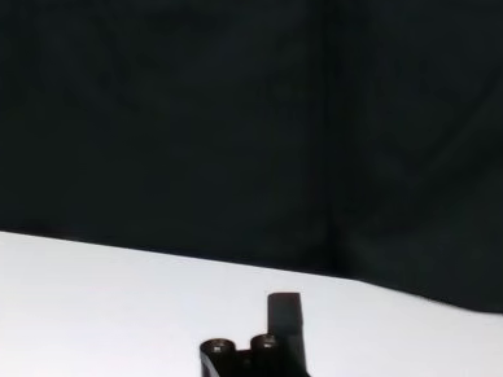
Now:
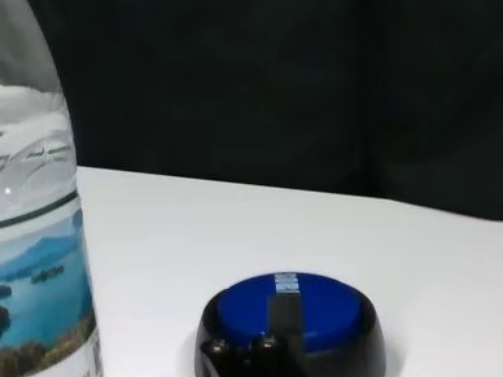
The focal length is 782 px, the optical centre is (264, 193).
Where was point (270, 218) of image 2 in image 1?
[217, 305]
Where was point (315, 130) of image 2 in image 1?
[271, 197]
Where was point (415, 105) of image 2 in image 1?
[388, 174]
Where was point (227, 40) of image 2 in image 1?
[169, 92]
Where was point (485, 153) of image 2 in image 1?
[469, 233]
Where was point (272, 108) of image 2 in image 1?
[222, 170]
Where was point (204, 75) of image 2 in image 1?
[141, 131]
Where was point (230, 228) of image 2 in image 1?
[168, 320]
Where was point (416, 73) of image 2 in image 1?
[390, 137]
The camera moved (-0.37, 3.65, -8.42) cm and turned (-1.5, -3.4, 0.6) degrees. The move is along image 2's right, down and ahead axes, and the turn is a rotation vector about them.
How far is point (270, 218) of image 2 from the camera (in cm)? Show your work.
In image 1: (217, 305)
Lens distortion: small
With the camera's turn undone = (217, 305) rotated by (1.5, 3.4, -0.6) degrees = (265, 284)
Parallax in y = 284 - 218 = 66 px
Pixels from centre = 284 - 193 = 91 px
Depth = (focal length * move down - pixels from centre * move ahead) / parallax = (782 * 3.65 - 91 * (-8.42)) / 66 = (2854.3 - (-766.22)) / 66 = 3620.52 / 66 = 54.9 cm
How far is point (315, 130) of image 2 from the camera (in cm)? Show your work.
In image 1: (271, 197)
Lens distortion: small
With the camera's turn undone = (271, 197) rotated by (1.5, 3.4, -0.6) degrees = (317, 176)
Parallax in y = 176 - 130 = 46 px
Pixels from centre = 176 - 193 = -17 px
Depth = (focal length * move down - pixels from centre * move ahead) / parallax = (782 * 3.65 - (-17) * (-8.42)) / 46 = (2854.3 - 143.14) / 46 = 2711.16 / 46 = 58.9 cm
